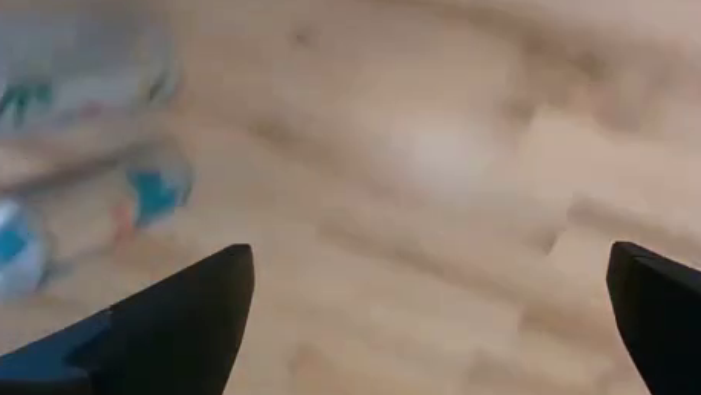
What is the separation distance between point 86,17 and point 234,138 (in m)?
0.138

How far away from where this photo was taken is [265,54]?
1.108ft

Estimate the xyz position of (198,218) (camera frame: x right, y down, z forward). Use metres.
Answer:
(-0.116, 0.016, 0.388)

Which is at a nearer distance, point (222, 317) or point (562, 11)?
point (222, 317)

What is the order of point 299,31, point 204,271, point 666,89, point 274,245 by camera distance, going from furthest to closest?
point 274,245
point 299,31
point 666,89
point 204,271

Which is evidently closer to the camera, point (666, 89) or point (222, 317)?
point (222, 317)

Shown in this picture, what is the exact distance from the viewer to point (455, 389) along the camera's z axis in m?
0.375

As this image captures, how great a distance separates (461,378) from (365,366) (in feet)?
0.245

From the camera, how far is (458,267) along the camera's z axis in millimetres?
346

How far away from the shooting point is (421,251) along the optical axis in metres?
0.350

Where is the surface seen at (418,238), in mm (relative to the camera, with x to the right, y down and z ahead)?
(49, 29, 347)

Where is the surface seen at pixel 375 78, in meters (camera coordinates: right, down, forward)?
(0.017, -0.078, 0.323)

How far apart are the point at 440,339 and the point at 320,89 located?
20.1 centimetres

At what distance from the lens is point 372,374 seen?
38.9 cm

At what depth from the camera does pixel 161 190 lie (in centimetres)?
32.8

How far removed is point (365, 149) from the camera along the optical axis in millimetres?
339

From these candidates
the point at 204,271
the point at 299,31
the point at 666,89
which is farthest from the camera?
the point at 299,31

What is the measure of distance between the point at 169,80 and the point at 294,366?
23.9 cm

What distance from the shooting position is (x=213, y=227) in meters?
0.387

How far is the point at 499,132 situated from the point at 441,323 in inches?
5.79

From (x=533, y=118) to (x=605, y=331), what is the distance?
0.160 m

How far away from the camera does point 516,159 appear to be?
31.5cm

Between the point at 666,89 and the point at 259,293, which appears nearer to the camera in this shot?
the point at 666,89
